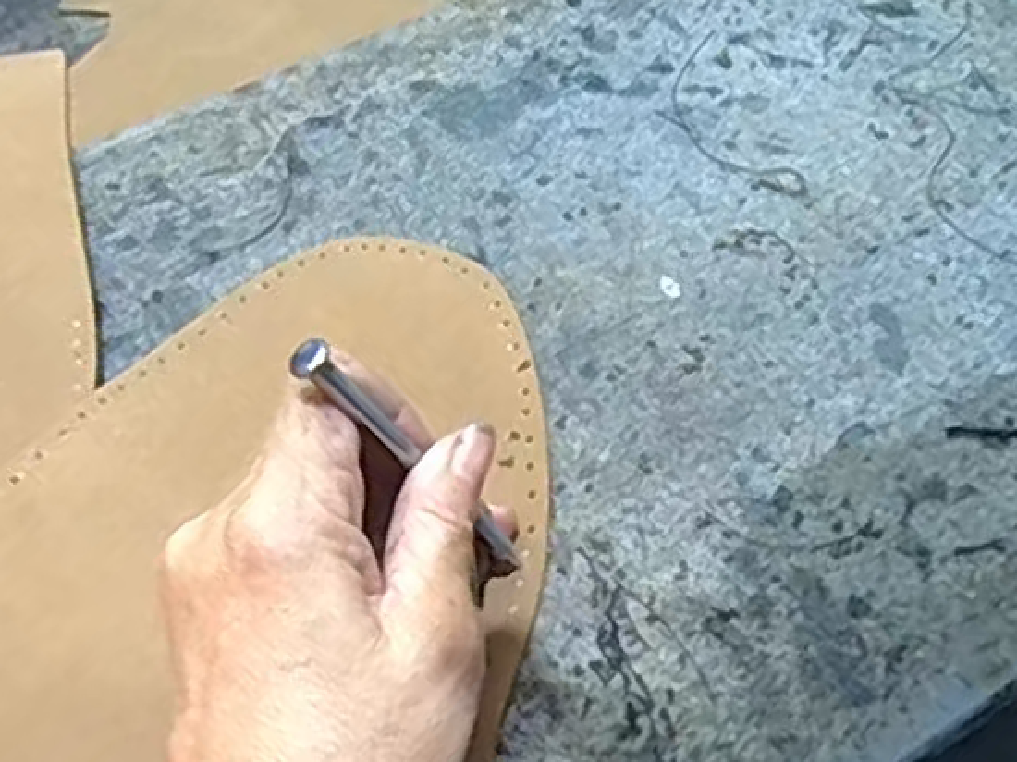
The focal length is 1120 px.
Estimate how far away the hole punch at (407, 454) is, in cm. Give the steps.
Endpoints: (296, 347), (519, 561)
Actual size ~ 7.1 cm
Size in pixels = sqrt((519 - 296)**2 + (561 - 347)**2) = 309 px
Distance = focal length * actual size / size in pixels = 1120 * 7.1 / 309 = 25.7 cm
